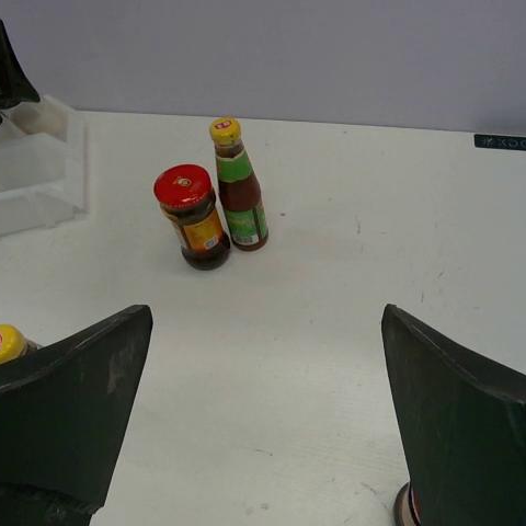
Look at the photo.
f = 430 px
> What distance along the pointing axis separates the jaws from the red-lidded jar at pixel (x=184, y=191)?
28.9 centimetres.
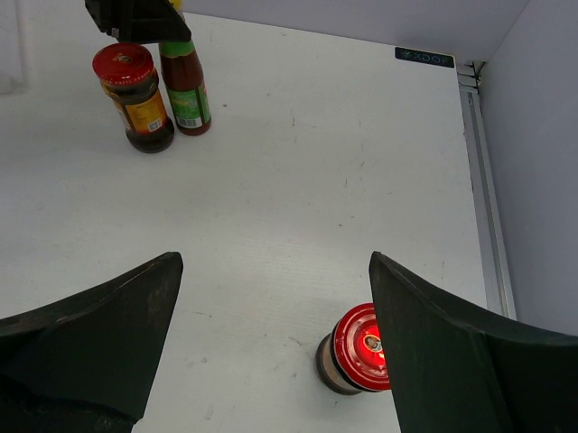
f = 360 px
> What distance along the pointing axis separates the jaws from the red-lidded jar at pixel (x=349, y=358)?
0.8 centimetres.
